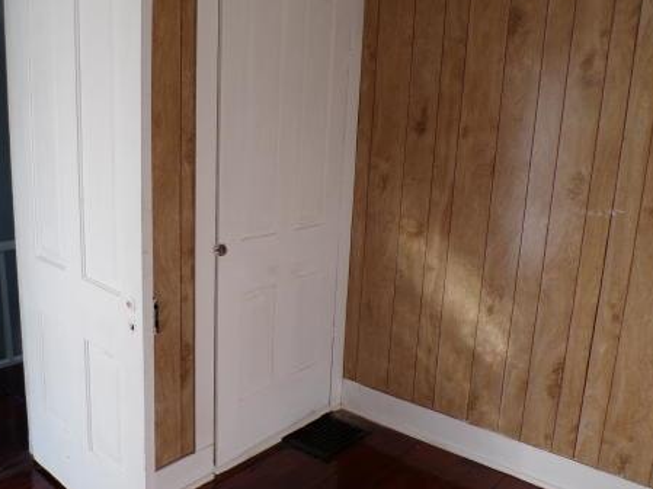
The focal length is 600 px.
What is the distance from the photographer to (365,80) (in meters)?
2.77

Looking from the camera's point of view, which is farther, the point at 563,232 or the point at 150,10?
the point at 563,232

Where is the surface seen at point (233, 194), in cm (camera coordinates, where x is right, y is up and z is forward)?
(-36, 19, 227)

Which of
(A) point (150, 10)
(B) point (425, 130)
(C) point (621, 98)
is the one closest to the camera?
(A) point (150, 10)

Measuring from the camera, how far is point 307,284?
2727 mm

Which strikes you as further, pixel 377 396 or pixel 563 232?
pixel 377 396

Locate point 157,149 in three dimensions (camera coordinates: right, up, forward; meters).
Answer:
(-0.56, 0.32, 1.98)

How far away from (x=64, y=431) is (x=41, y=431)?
23 centimetres

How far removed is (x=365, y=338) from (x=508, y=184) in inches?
39.8

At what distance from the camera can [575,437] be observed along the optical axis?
244 centimetres

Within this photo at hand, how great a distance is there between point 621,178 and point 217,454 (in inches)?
72.8

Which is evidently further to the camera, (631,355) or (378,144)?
(378,144)

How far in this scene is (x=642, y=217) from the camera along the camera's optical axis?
2190mm

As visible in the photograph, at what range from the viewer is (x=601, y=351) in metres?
2.34

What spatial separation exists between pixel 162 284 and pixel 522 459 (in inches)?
65.4

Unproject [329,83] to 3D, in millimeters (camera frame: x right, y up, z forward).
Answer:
(8, 692, 2621)

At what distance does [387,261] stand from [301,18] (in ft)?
3.70

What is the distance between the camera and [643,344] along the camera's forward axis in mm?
2251

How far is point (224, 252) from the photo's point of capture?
89.6 inches

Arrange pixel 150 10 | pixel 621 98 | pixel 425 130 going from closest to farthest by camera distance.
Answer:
pixel 150 10 → pixel 621 98 → pixel 425 130

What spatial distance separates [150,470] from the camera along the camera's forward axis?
1.81 m

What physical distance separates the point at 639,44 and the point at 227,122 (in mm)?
1429

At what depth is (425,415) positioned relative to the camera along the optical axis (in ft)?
9.22
